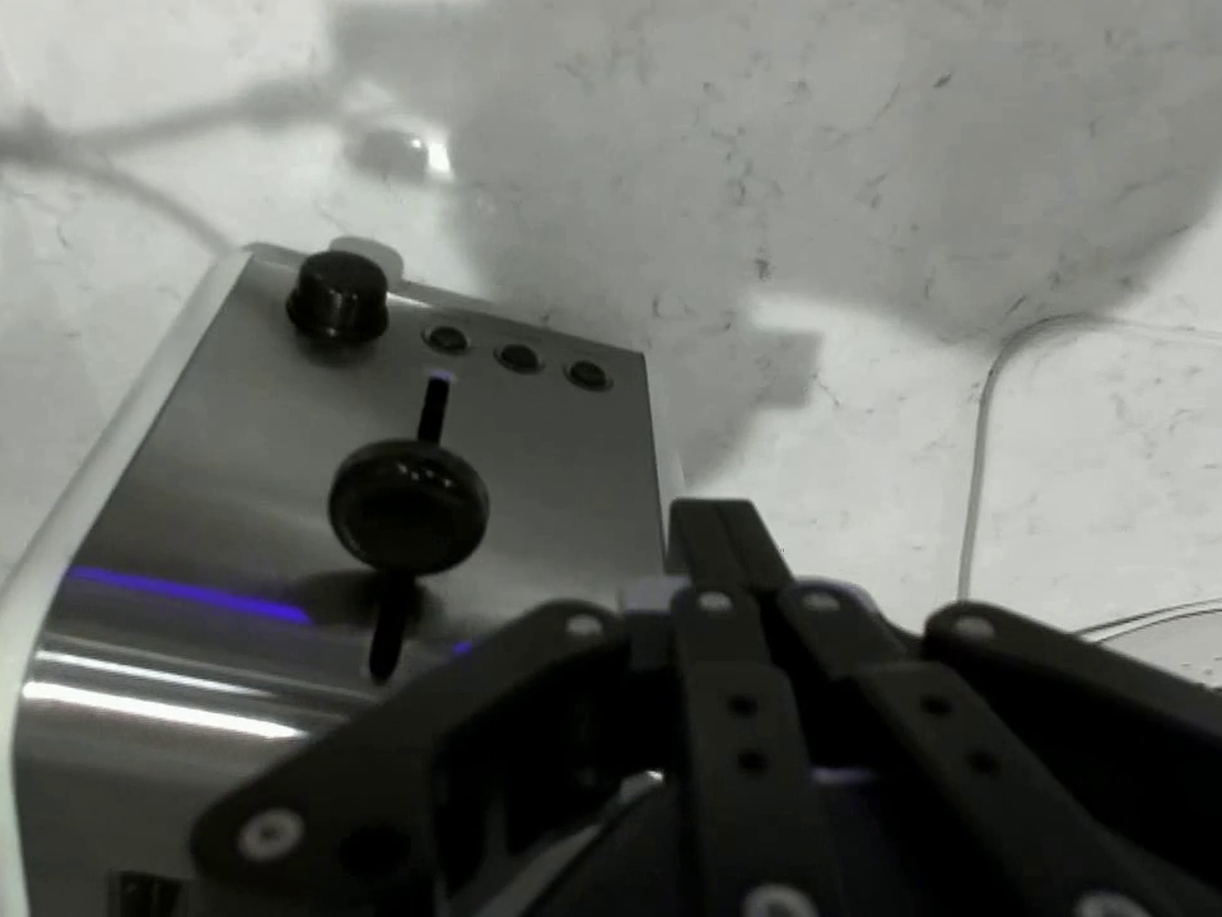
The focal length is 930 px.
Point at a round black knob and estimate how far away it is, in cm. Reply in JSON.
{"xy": [337, 297], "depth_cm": 26.2}
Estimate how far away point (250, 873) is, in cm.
8.1
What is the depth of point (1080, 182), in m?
0.297
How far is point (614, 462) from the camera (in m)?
0.266
